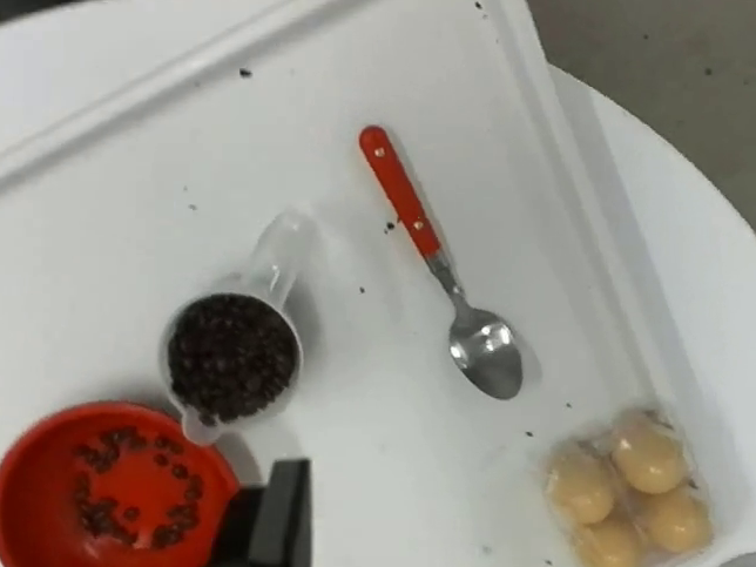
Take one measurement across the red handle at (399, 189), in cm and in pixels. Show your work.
Actual size ≈ 8.7 cm
Edges: (367, 127), (433, 255)
Size in the image = √((433 − 367)² + (255 − 127)²) = 144 px
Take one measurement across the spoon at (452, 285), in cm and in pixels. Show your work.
Actual size ≈ 19.5 cm
Edges: (373, 126), (509, 398)
Size in the image = √((509 − 373)² + (398 − 126)²) = 304 px
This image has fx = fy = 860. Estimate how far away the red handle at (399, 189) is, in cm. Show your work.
Distance = focal length × actual size / size in the image = 860 × 8.7 / 144 = 52.0 cm
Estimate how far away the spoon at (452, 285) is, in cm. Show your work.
Distance = focal length × actual size / size in the image = 860 × 19.5 / 304 = 55.2 cm
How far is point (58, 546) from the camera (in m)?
0.613
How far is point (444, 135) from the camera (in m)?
0.526
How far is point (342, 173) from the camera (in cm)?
53.2
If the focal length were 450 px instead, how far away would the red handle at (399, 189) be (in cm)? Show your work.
Distance = focal length × actual size / size in the image = 450 × 8.7 / 144 = 27.2 cm
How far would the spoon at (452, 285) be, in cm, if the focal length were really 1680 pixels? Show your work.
Distance = focal length × actual size / size in the image = 1680 × 19.5 / 304 = 107.8 cm
